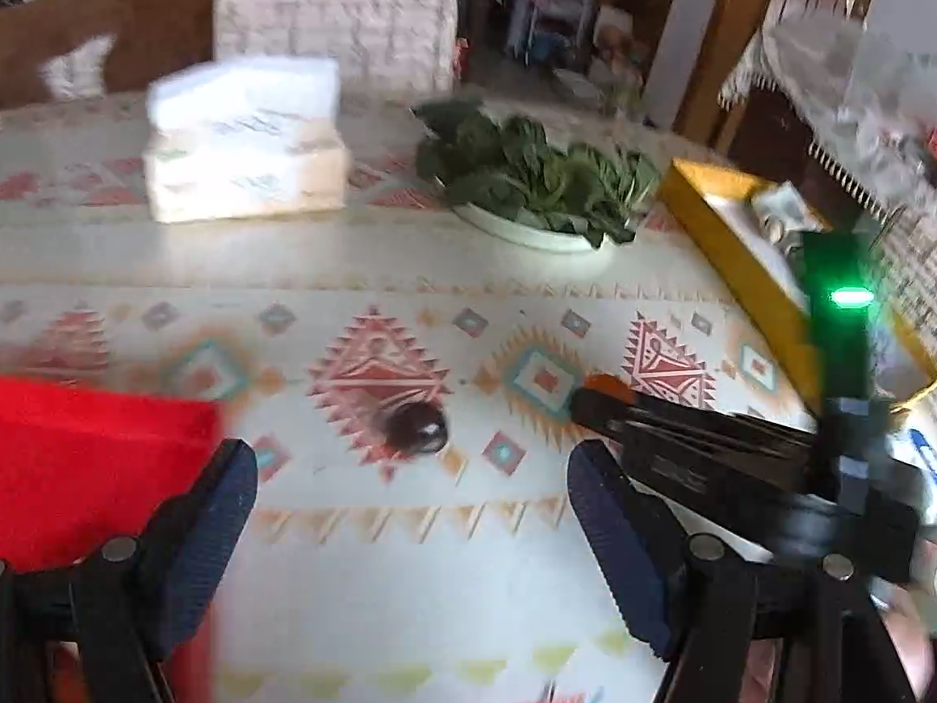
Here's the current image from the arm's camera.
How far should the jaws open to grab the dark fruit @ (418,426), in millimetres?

27 millimetres

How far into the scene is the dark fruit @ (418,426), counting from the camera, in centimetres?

21.3 centimetres

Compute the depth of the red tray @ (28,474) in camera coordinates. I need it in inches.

6.9 inches

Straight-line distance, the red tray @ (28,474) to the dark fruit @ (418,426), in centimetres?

19.1 centimetres

